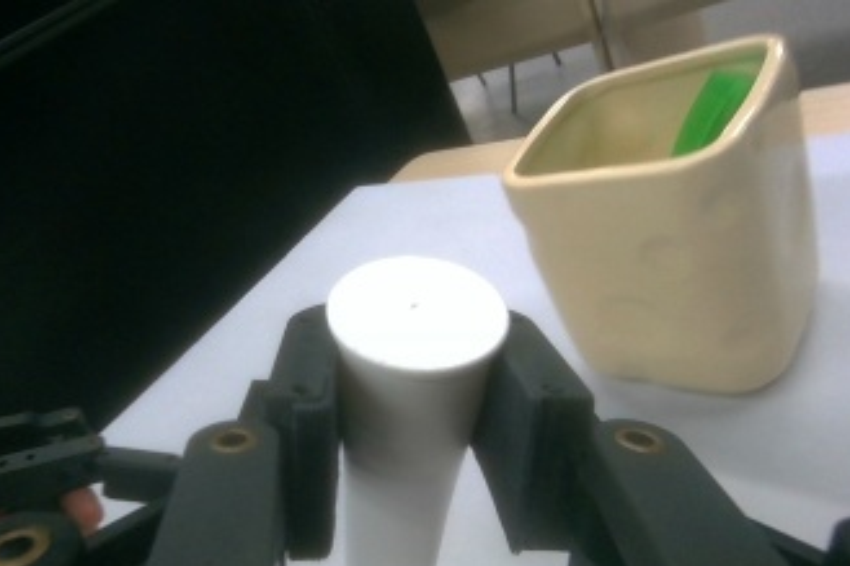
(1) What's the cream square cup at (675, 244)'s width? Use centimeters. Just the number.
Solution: 10
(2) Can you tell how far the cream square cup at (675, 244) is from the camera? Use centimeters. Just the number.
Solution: 18
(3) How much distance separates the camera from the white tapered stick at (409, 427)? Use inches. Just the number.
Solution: 4
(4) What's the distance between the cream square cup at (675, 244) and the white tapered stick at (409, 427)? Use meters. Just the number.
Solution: 0.14
